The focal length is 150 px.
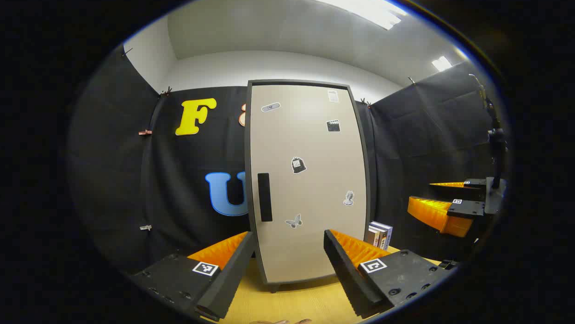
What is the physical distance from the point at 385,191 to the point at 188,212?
1584 mm

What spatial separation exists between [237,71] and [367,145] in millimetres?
1600

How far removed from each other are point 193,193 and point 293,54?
2178 mm

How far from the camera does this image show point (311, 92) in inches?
17.87

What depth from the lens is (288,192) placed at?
39.8 cm

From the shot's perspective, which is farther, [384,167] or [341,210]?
[384,167]

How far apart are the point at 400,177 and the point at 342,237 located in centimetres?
134.7

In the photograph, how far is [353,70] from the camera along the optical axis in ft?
5.652

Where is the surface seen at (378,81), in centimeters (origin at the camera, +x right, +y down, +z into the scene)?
(155.1, -154.7, 180.6)

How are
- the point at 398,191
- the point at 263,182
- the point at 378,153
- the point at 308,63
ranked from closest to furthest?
the point at 263,182 < the point at 398,191 < the point at 378,153 < the point at 308,63

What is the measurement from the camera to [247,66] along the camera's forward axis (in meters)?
1.324

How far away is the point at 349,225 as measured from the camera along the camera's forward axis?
1.311 feet

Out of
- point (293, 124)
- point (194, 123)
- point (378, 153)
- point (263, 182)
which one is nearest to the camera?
point (263, 182)

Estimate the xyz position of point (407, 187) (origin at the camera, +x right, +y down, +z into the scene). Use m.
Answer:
(1.062, 0.247, 0.974)

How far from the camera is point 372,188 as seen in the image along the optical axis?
1.153 metres

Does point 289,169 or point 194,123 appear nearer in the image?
point 289,169

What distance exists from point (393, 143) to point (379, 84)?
4.916 ft

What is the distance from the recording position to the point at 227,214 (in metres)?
0.771

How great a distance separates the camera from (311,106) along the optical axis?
1.453 feet

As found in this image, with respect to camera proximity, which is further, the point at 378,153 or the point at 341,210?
the point at 378,153

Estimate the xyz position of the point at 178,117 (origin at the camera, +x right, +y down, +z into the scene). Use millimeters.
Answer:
(-745, -345, 776)

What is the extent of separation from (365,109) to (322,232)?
1.437m

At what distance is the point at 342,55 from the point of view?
1573 mm
